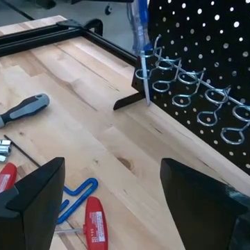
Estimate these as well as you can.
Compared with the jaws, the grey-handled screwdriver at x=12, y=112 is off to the left.
